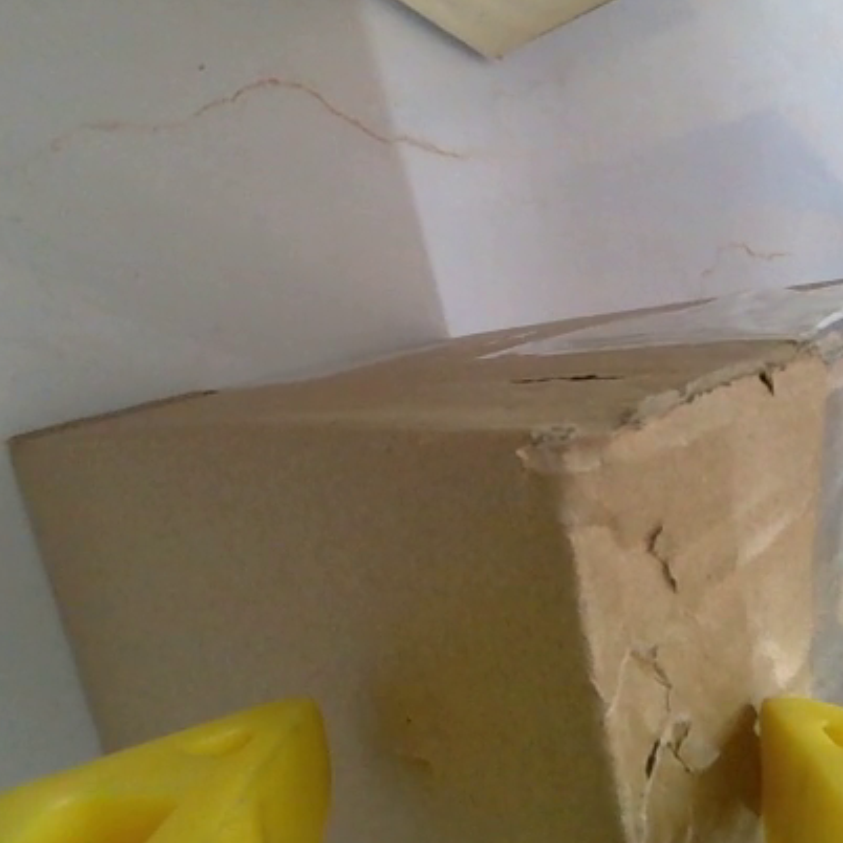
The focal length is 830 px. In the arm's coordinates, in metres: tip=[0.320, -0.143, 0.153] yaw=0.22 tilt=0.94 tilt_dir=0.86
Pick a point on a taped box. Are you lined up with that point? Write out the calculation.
Taped box: pixel (542, 554)
Spot straight below the gripper: (535, 740)
Offset right in the picture ~ -0.016 m
Offset up in the picture ~ 0.023 m
Picture right, in the arm's axes = (cos(yaw), sin(yaw)) = (cos(0.22), sin(0.22)) = (0.976, 0.218)
Picture up, in the arm's axes = (-sin(yaw), cos(yaw)) = (-0.218, 0.976)
Move = offset right * picture right + offset up * picture up = -0.016 * (0.976, 0.218) + 0.023 * (-0.218, 0.976) = (-0.021, 0.019) m
Goal = tip + move = (0.320, -0.143) + (-0.021, 0.019) = (0.299, -0.124) m
Distance to move = sqrt((-0.021)**2 + 0.019**2) = 0.028 m
Lined up (within 0.02 m)? 0.028 >= 0.02, so no
